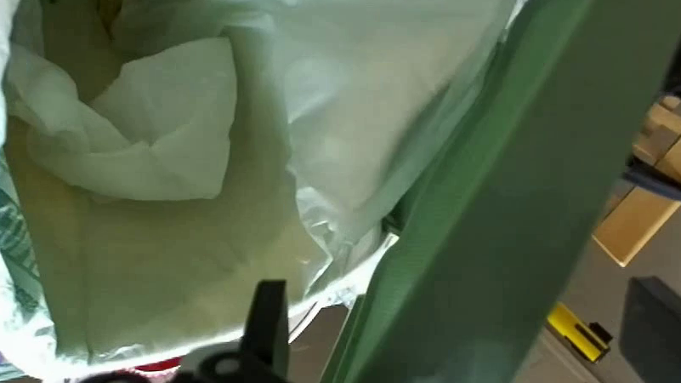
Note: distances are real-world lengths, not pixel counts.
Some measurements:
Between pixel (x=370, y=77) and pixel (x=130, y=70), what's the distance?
Around 137 mm, point to point.

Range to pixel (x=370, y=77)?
Around 287 mm.

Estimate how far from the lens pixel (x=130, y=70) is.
339 mm, roughly.

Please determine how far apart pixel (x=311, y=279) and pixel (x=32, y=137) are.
Roughly 166 mm.

